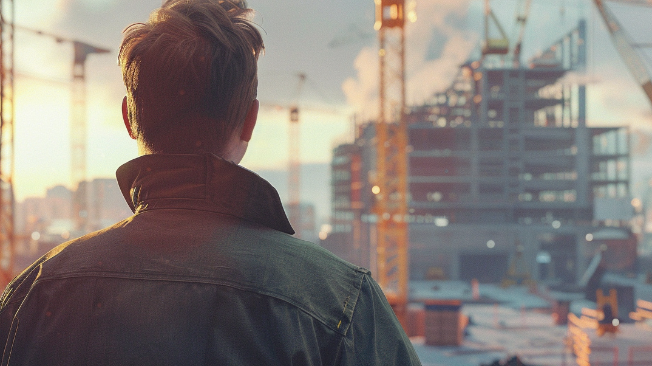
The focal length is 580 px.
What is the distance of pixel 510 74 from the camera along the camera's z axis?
244 ft

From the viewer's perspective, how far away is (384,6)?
35861 mm

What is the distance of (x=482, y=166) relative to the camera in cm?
6861

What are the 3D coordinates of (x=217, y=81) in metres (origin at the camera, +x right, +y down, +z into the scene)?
(-0.28, -0.26, 1.53)

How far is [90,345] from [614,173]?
8414 cm

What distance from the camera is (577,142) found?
7313 cm

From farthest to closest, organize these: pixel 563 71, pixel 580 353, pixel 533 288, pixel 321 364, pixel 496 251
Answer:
1. pixel 563 71
2. pixel 496 251
3. pixel 533 288
4. pixel 580 353
5. pixel 321 364

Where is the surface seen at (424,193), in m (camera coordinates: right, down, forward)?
(11.63, 1.18, 68.71)

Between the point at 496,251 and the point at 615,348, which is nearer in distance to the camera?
the point at 615,348

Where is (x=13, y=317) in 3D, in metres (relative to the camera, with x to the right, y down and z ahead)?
(-0.82, 0.35, 1.58)

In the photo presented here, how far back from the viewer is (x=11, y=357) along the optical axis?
1514 millimetres

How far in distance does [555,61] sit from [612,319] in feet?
192

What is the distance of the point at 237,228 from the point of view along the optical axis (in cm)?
148

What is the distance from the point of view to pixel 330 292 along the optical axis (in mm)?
1450

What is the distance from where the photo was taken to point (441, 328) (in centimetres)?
2649

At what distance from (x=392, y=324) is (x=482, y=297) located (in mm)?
47615

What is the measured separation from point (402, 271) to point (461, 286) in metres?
25.0

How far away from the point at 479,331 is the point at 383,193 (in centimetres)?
1079

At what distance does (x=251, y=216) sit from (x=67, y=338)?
0.52 meters

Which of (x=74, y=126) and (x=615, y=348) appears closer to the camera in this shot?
(x=615, y=348)

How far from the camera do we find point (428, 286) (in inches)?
2272

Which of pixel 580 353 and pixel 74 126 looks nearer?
pixel 580 353

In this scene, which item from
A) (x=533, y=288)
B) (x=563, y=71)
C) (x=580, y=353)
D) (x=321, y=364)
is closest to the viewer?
(x=321, y=364)
